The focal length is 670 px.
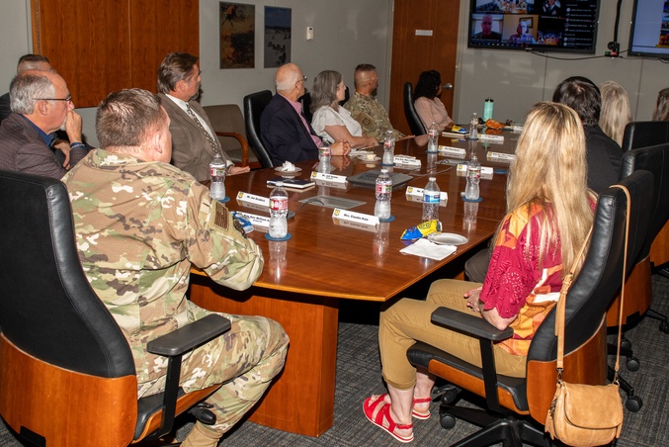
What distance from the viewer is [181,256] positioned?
200 cm

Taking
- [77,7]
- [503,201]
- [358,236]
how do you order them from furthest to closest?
1. [77,7]
2. [503,201]
3. [358,236]

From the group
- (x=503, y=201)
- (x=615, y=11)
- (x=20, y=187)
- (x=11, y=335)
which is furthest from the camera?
(x=615, y=11)

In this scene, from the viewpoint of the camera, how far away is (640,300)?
311 centimetres

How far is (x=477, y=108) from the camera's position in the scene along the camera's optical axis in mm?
9108

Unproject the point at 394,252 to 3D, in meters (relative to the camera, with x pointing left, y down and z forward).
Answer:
(-0.23, 0.11, 2.60)

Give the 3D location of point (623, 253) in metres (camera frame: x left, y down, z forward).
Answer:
(-0.89, 0.09, 2.04)

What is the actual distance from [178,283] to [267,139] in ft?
8.72

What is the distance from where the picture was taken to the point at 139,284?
1.94m

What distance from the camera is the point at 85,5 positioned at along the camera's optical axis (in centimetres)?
537

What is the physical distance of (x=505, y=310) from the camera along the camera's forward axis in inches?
81.3

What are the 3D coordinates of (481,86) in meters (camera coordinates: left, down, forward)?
(-2.01, -1.87, 9.01)

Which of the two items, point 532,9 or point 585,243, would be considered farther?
point 532,9

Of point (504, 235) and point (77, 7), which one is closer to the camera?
point (504, 235)

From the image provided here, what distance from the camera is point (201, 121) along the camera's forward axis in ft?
14.1

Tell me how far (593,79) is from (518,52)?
106 cm

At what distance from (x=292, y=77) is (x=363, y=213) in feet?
6.10

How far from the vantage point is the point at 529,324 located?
2209 millimetres

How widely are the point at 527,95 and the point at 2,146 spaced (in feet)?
22.9

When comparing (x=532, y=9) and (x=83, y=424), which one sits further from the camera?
(x=532, y=9)

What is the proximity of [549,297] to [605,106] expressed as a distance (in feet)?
7.72

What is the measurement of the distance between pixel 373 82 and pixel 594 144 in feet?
9.42

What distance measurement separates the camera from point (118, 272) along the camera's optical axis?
1883 mm
